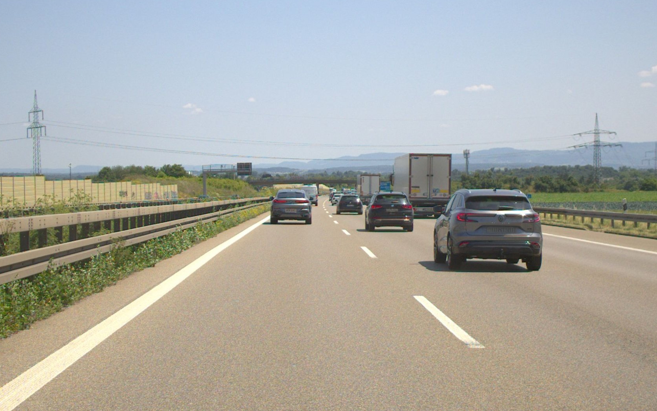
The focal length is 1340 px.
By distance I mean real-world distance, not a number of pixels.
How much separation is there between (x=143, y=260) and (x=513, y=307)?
979cm

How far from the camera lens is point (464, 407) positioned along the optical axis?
9627 mm

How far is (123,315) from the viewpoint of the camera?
16.1m

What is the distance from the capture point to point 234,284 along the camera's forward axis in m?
21.2

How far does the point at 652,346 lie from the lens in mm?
13406

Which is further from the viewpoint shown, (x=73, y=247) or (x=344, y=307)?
(x=73, y=247)

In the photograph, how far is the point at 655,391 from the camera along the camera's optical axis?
33.9ft

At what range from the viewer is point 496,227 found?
80.6 feet

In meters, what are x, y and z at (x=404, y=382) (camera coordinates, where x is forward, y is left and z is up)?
(10.66, -0.60, -1.40)

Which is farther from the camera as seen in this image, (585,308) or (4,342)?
(585,308)

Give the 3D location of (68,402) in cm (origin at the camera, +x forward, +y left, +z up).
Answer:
(949, 184, -139)

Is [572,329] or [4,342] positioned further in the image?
[572,329]

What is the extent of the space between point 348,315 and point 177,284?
5.43m

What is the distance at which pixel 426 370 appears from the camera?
11.4 m

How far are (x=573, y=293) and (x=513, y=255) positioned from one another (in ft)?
14.7

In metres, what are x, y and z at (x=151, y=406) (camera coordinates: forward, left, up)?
(9.39, 1.24, -1.40)

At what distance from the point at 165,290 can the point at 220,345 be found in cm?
721

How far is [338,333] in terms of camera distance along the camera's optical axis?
1432 cm

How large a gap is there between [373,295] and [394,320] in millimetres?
3572

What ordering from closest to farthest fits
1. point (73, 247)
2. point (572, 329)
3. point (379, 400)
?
point (379, 400) < point (572, 329) < point (73, 247)

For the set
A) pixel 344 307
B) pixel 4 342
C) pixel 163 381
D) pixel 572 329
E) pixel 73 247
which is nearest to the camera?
pixel 163 381

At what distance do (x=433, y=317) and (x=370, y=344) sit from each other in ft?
9.76

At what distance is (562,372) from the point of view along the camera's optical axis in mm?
11395
